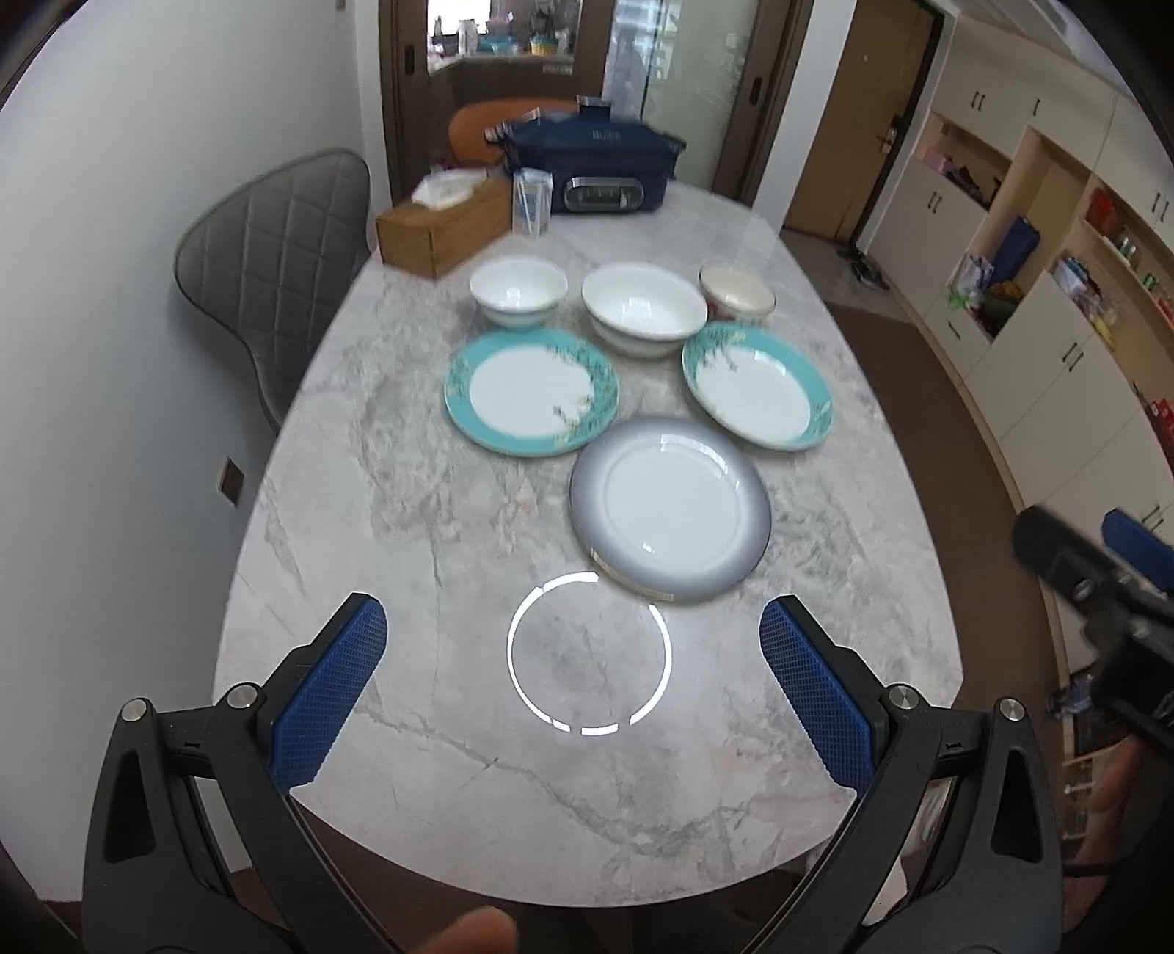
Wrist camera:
Before the grasp: does the grey-rimmed plate fit within a 100 mm grip aperture? True or false? false
How far off is the grey-rimmed plate from whoever took this picture (millimetres)? 468 mm
I want to know how far the marble table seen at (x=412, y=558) is from the camera. Use millimetres. 422 mm
